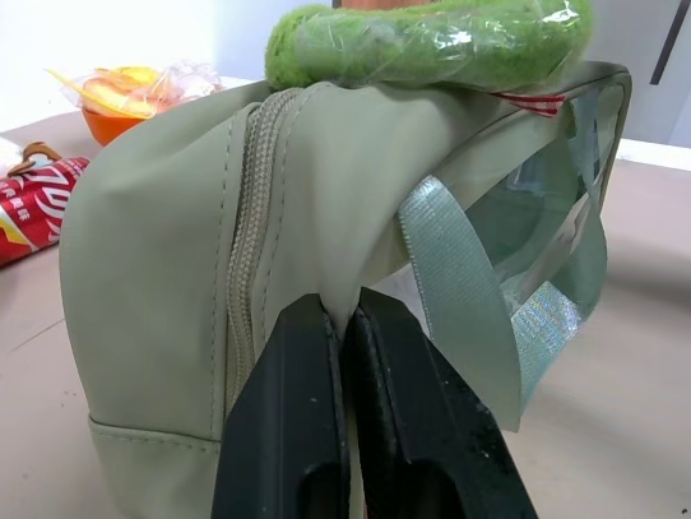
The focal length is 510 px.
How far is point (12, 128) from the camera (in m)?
0.609
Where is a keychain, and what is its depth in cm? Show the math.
Position in the image: (432, 32)
Edge pixels: (267, 47), (589, 37)
Span in pixels = √((589 - 267)² + (47 - 37)²) = 322 px
Real span ≈ 7.6 cm
Depth = focal length · real span / span in pixels = 510 · 7.6 / 322 = 12.0 cm
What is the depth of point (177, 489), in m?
0.141
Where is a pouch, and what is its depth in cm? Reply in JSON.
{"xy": [165, 230], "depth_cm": 11.3}
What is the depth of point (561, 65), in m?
0.117
